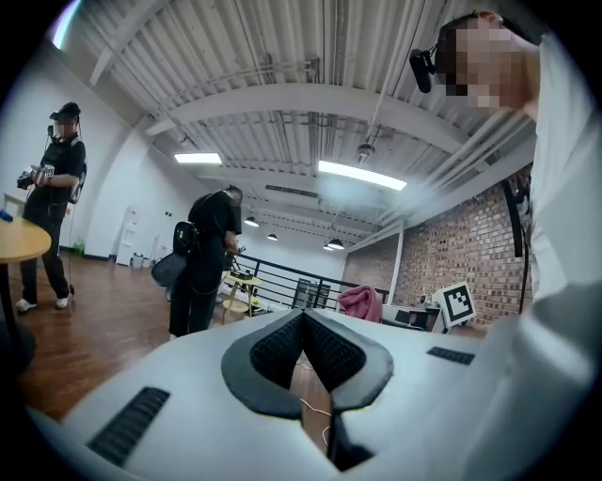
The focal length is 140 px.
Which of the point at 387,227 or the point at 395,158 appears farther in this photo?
the point at 387,227

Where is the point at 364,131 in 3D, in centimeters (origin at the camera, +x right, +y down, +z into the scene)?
(84.9, -151.1, 159.5)

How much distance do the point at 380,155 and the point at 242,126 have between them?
7.748 feet

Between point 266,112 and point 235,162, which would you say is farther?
point 235,162

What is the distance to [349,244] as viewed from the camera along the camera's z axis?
5292 mm

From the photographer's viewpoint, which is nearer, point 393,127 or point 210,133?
point 393,127

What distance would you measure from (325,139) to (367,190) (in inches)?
58.78

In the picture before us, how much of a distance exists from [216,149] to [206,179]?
5.312 ft

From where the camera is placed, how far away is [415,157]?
1.654 m

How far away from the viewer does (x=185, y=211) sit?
11.604ft

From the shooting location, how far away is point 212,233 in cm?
105.0

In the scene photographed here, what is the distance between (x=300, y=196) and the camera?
11.312 feet

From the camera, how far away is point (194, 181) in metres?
3.538

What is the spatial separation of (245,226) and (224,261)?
486.8 centimetres

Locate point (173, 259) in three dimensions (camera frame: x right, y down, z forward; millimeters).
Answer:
(-1043, 162, 905)

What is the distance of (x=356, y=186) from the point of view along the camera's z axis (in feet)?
9.583

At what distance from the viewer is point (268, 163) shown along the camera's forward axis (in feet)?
9.639

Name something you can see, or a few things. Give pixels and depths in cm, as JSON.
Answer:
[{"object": "cloth", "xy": [359, 302], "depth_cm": 25.5}]
